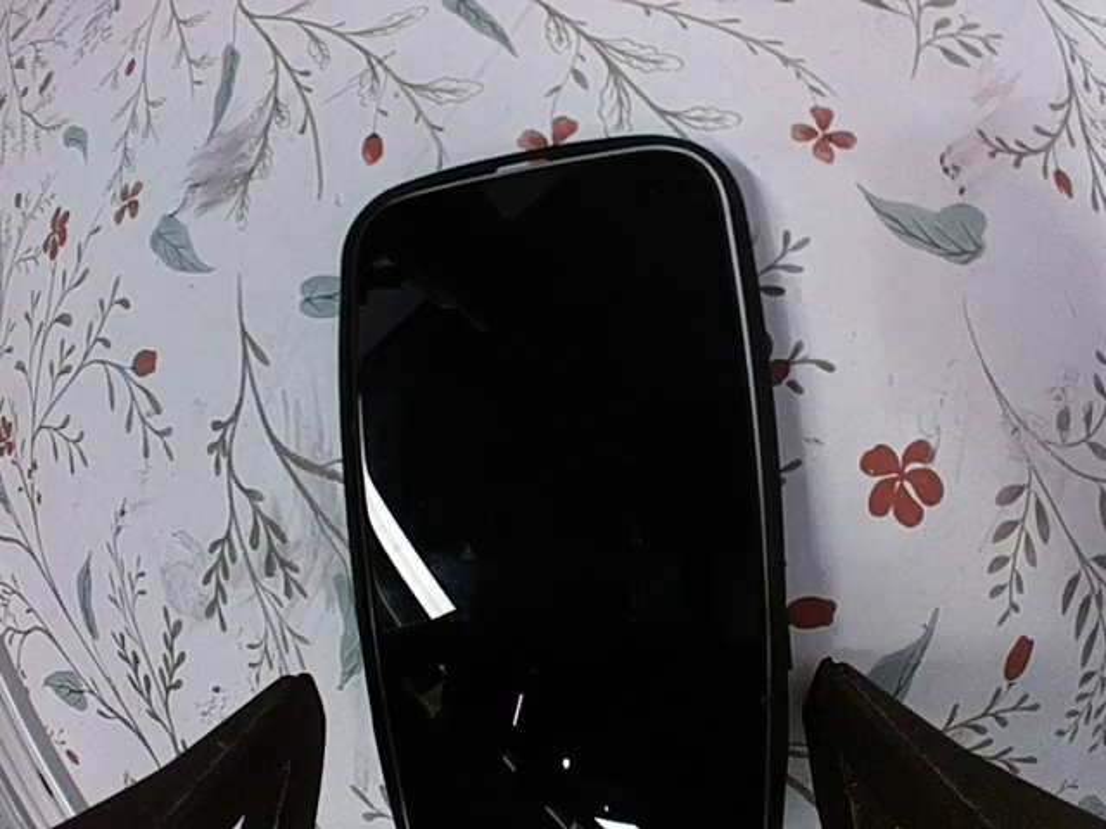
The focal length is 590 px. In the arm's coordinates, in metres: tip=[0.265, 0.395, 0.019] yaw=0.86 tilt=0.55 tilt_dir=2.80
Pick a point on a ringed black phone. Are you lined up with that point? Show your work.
Ringed black phone: at (559, 427)
Where the gripper would land: (568, 704)
Offset right in the picture ≈ -0.001 m
Offset up in the picture ≈ 0.050 m
Picture right, in the arm's axes = (cos(yaw), sin(yaw)) = (cos(0.86), sin(0.86)) = (0.652, 0.758)
Picture up, in the arm's axes = (-sin(yaw), cos(yaw)) = (-0.758, 0.652)
Move = offset right × picture right + offset up × picture up = -0.001 × (0.652, 0.758) + 0.050 × (-0.758, 0.652) = (-0.039, 0.032) m
Goal = tip + move = (0.265, 0.395) + (-0.039, 0.032) = (0.226, 0.427) m
Length of the move = √((-0.039)² + 0.032²) = 0.050 m
Lined up (within 0.02 m)? 0.050 ≥ 0.02, so no
